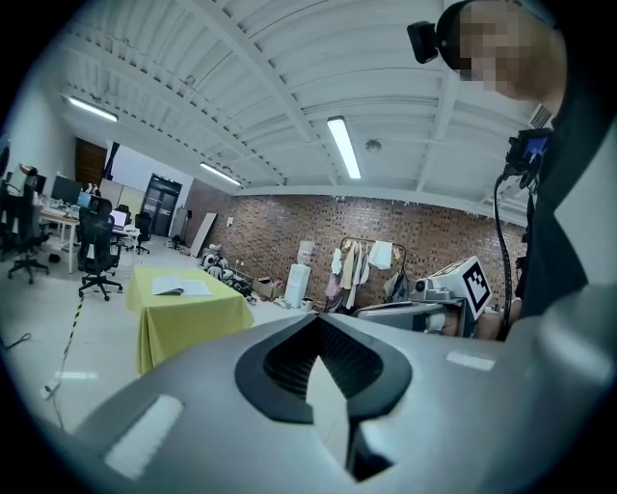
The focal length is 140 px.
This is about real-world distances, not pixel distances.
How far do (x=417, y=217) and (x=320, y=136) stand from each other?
7.162 ft

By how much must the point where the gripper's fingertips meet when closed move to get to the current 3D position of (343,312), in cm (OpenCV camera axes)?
(47.7, 101.2, 204.1)

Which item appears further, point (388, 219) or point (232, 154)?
point (232, 154)

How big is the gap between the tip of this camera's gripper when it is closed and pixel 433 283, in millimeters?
188

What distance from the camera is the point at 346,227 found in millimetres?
2841

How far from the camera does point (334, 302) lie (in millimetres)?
2304

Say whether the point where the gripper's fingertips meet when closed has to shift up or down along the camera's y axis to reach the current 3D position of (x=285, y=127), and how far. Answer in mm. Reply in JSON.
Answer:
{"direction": "up", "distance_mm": 1888}

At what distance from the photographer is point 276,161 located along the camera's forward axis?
2.948 m

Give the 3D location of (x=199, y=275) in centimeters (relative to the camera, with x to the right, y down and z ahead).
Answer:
(-92.7, 25.2, 99.9)

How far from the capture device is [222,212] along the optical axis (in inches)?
183.78

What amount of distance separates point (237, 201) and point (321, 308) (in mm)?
4135

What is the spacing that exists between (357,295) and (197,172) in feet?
16.979

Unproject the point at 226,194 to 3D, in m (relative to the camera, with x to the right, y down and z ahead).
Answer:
(-3.225, -1.870, 4.792)

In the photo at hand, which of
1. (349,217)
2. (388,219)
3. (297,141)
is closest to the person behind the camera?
(297,141)

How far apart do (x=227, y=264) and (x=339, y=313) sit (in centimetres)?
322.9

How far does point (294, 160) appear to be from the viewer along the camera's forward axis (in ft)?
9.256

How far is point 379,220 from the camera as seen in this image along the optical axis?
259.2 cm

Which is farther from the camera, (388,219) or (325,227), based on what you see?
(325,227)

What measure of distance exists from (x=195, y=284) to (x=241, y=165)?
3604mm

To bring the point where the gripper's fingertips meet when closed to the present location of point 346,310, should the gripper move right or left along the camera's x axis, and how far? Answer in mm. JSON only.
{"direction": "right", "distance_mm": 524}

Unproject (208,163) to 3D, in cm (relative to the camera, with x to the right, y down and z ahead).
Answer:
(-286.4, -223.4, 319.9)

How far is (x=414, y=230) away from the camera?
2.305 meters

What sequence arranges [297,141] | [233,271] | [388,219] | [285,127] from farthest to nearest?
[233,271], [388,219], [297,141], [285,127]

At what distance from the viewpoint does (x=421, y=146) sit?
5.060ft

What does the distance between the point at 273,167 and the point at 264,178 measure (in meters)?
0.892

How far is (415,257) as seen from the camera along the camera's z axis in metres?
2.233
